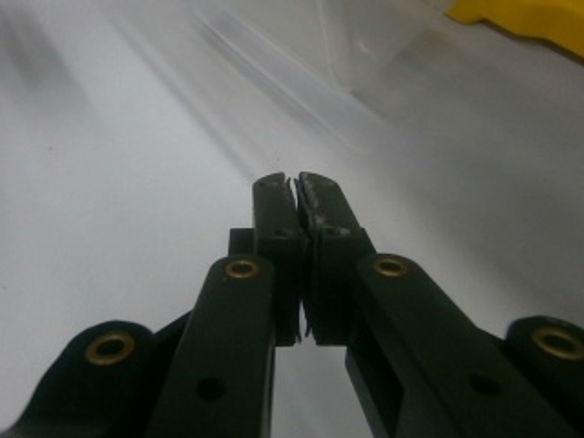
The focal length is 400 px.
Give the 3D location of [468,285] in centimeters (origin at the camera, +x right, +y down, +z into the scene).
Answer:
(5.8, 2.2, 13.5)

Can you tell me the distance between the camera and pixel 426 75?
0.557 feet

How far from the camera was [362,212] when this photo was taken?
151 mm

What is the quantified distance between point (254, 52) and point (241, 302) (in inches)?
6.30

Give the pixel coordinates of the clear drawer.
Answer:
(334, 35)

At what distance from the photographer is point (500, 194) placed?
14.5cm

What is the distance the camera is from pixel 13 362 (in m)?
0.154

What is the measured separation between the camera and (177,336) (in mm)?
68

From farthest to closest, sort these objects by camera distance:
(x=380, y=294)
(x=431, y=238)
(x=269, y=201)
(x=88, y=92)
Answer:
1. (x=88, y=92)
2. (x=431, y=238)
3. (x=269, y=201)
4. (x=380, y=294)

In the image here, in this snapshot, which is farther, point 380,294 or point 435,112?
point 435,112

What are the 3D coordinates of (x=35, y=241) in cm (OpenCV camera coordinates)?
(-11.9, 1.1, 17.6)

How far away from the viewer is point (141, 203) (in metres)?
0.172

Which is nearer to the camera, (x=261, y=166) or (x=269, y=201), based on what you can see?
(x=269, y=201)

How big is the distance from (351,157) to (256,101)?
0.054m

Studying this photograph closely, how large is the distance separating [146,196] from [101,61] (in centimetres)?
9.9

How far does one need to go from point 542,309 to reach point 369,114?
9.4cm

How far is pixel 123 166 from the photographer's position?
182 mm

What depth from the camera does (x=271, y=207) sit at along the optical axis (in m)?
0.096
